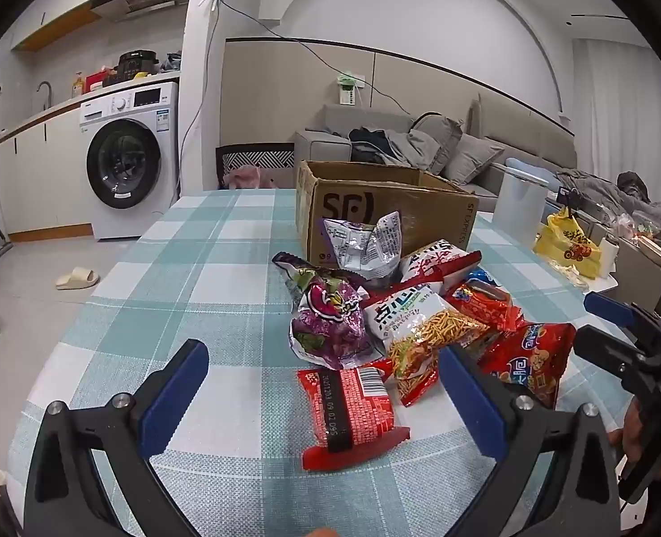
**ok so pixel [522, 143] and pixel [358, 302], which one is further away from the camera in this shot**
pixel [522, 143]

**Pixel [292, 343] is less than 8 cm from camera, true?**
no

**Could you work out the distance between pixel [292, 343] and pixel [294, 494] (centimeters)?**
~9.3 cm

